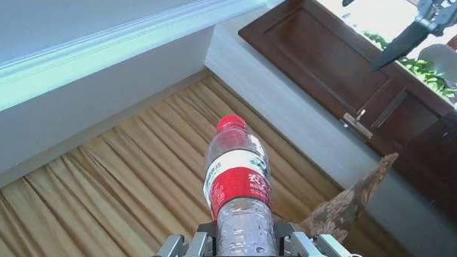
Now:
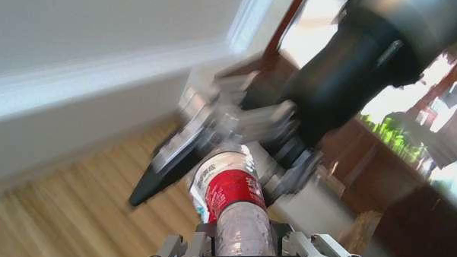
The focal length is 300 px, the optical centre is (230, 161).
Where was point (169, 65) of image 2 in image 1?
[193, 25]
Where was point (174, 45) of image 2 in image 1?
[196, 3]
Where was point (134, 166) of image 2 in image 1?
[169, 129]
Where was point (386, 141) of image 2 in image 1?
[416, 85]
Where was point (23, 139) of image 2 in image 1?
[71, 108]
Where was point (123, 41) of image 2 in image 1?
[148, 5]
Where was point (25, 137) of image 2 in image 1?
[72, 106]
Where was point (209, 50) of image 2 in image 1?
[230, 5]
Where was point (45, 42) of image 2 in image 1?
[79, 15]
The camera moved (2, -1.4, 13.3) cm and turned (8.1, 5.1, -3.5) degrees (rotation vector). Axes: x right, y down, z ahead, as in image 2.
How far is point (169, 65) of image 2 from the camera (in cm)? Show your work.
Same point in image 1: (193, 25)
Lens distortion: small
Corrected for the turn = (193, 25) rotated by (-8.1, -5.1, 3.5) degrees = (175, 69)
Disparity in x = 175 - 169 = 6 px, too small to triangulate
Depth: about 233.6 cm
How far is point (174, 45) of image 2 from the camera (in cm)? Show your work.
Same point in image 1: (196, 3)
Lens distortion: small
Corrected for the turn = (196, 3) rotated by (-8.1, -5.1, 3.5) degrees = (180, 50)
Disparity in x = 180 - 174 = 6 px, too small to triangulate
Depth: about 247.5 cm
